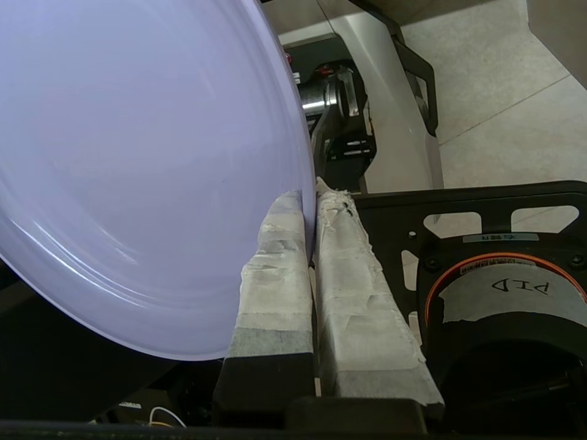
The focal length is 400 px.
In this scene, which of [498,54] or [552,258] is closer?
[552,258]

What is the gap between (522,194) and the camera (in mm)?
289

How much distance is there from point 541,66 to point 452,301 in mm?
958

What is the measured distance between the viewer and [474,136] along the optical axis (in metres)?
1.114

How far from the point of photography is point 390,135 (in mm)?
912

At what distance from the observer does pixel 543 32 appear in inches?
29.75

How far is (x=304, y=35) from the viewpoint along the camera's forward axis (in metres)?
0.840

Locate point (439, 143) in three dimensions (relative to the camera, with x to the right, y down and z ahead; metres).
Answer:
(0.416, -0.220, 1.150)

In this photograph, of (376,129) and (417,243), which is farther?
(376,129)

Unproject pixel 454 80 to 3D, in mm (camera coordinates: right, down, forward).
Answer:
(414, -360, 1043)

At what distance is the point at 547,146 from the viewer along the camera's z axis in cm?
108.3

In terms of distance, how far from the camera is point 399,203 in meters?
0.317

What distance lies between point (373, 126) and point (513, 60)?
40.1cm

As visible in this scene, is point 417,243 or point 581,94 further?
point 581,94

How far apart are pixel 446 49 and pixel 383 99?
0.914 ft

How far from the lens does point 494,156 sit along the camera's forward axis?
1.133 meters

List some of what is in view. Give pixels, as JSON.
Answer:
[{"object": "dish", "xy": [85, 171]}]

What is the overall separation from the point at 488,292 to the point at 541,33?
733 mm
